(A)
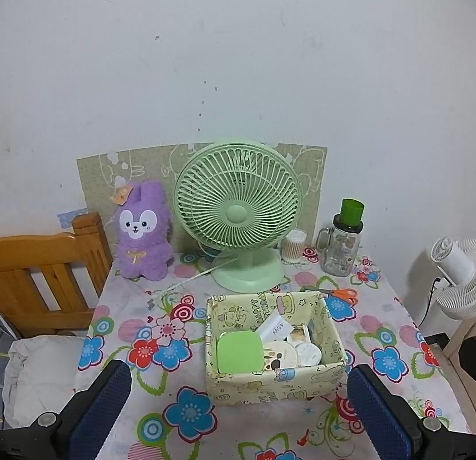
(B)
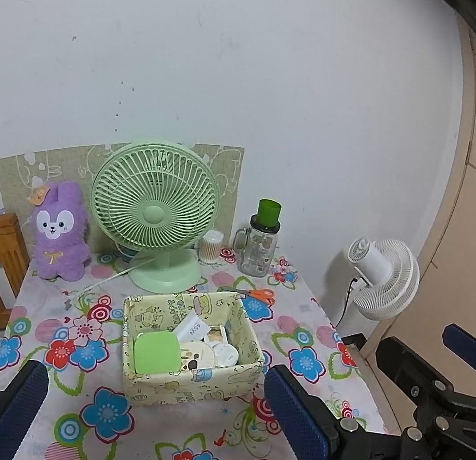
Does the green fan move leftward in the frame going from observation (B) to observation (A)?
no

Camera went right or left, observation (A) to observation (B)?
right

